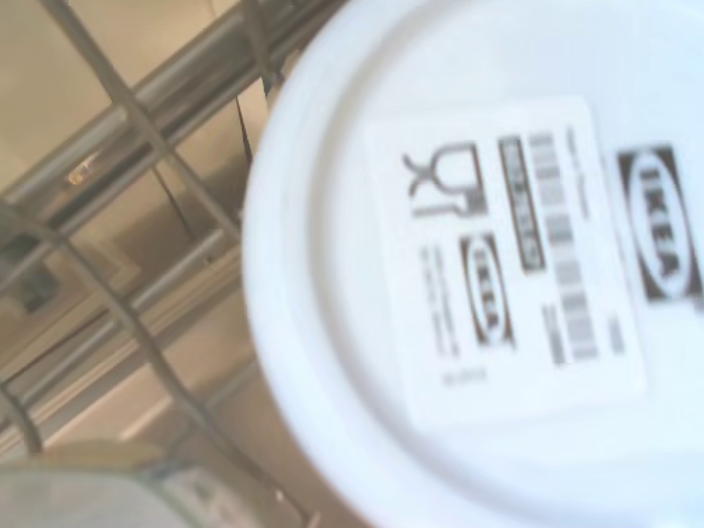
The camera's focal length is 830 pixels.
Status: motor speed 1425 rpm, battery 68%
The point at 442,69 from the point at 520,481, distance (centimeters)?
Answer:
5.1 centimetres
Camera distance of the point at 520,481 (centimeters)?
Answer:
9.5 centimetres
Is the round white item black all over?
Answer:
No, it is white with a label and dark printing on it.
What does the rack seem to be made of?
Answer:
It seems to be made of metal wire.
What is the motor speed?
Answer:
1425 rpm
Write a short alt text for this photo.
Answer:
A blurry close-up of the underside of a round white item with an IKEA label, next to a metal wire rack.
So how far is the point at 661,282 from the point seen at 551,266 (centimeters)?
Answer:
1.3 centimetres
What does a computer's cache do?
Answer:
It keeps frequently used data close at hand so it can be accessed faster.
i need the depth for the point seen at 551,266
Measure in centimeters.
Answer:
10.0 centimetres
